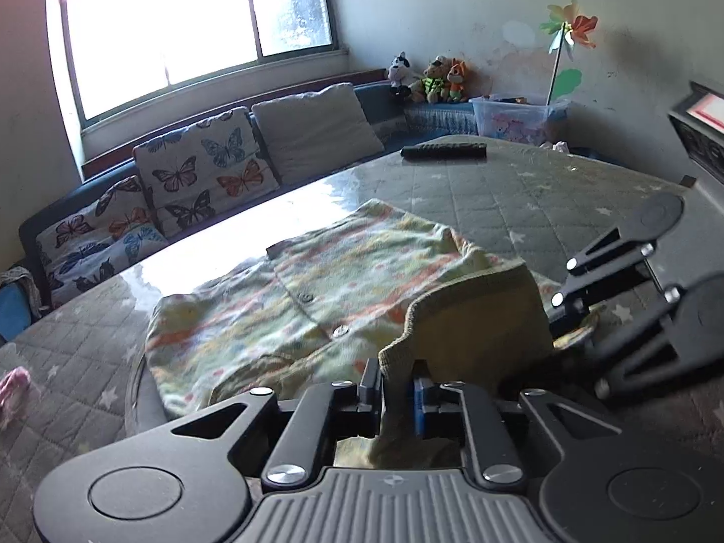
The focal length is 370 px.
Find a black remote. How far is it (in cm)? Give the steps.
Pixel: (442, 151)
Edge pixels: (400, 152), (486, 150)
Size in pixels = √((486 - 400)² + (152 - 150)²) = 86 px
Real size ≈ 16.1 cm
Depth = focal length · real size / size in pixels = 370 · 16.1 / 86 = 69.3 cm
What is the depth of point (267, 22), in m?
2.217
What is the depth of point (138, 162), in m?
1.350
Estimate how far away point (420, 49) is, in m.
2.054
